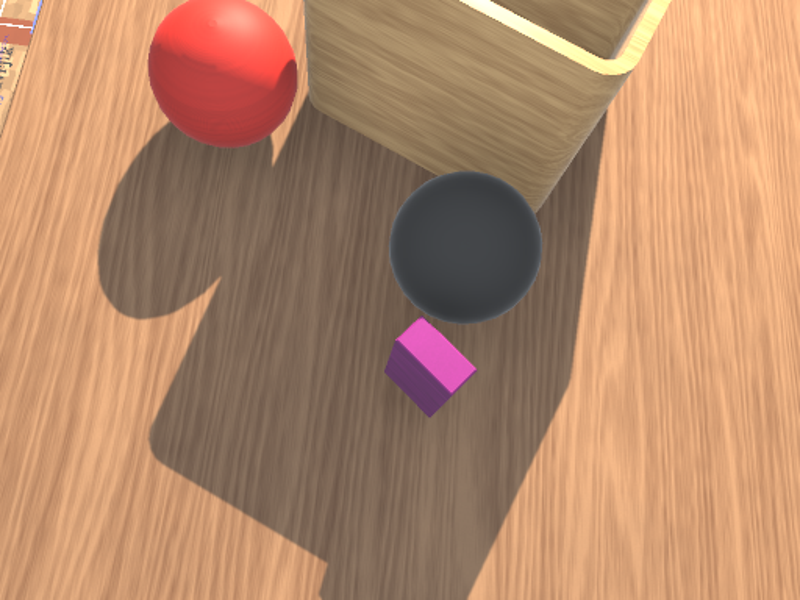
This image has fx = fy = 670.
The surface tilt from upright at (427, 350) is 90 deg.
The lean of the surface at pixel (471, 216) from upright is 82 deg.
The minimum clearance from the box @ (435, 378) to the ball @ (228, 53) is 116 mm.
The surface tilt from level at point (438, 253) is 39 deg.
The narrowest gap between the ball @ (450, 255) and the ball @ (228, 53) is 71 mm.
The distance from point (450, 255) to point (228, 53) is 125 mm.
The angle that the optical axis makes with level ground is 71 deg.
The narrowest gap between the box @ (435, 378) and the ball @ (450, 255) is 12 mm.
